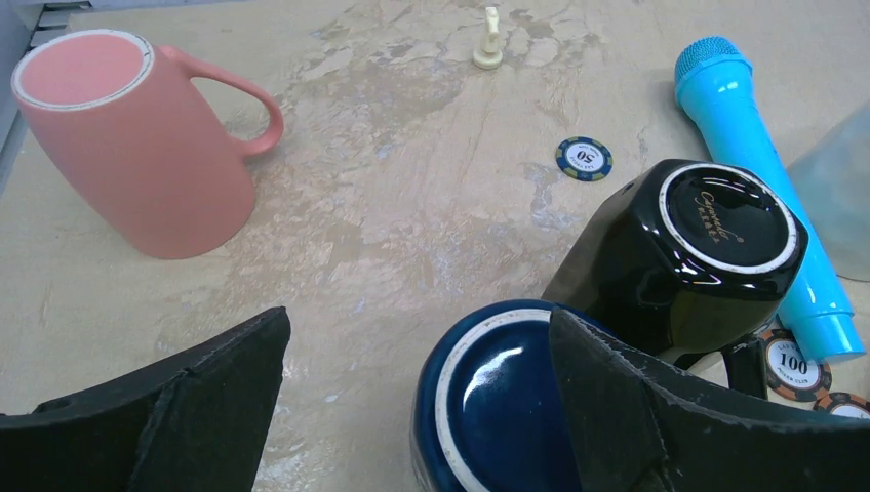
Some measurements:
Which horizontal direction should the pink mug at pixel (140, 148) be moved so that it is in the centre of the image, not off to one side?
1) right
2) left
1)
In the image, to move the dark blue mug at pixel (490, 441) to the pink mug at pixel (140, 148), is the direction down or up?
1) down
2) up
2)
Is the dark blue mug at pixel (490, 441) located left or right of the gripper in the camera view?
1) left
2) right
2)
The pink mug at pixel (140, 148) is fixed in place. Closer to the camera or farther from it: which way does the dark blue mug at pixel (490, 441) have to go to reach it?
1) farther
2) closer
1)
